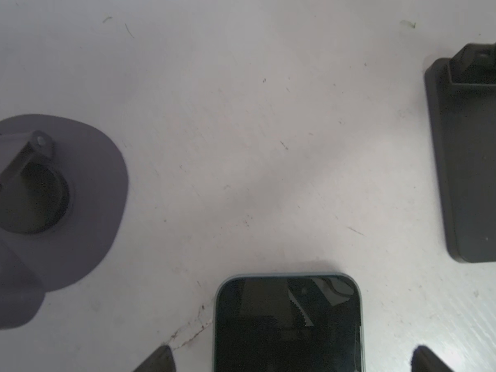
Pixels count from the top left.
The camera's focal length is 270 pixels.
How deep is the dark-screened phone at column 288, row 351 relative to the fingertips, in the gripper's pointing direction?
2.5 centimeters.
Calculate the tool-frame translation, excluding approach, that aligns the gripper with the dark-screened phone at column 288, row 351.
Move 0.4 centimeters right and 3.5 centimeters down.
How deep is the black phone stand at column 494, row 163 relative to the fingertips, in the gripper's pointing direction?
9.2 centimeters.
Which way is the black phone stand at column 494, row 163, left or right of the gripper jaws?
The answer is right.
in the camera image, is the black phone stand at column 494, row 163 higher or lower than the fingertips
In the camera image, the black phone stand at column 494, row 163 appears higher than the fingertips.
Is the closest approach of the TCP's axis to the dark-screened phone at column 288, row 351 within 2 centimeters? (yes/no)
no
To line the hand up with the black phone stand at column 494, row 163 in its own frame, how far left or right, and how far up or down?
Shift 12.7 centimeters right and 3.0 centimeters up.
